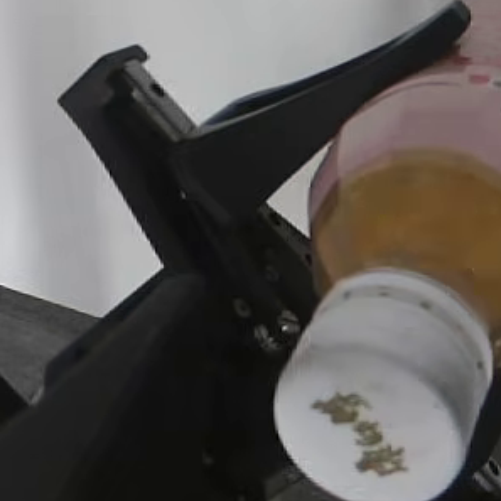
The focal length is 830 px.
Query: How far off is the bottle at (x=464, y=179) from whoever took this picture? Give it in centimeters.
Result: 15.2 cm
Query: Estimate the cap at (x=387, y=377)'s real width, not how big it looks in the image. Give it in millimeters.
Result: 28 mm
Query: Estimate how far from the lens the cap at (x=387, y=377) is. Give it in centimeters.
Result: 11.5 cm
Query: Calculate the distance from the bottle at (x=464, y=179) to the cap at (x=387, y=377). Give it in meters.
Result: 0.048 m
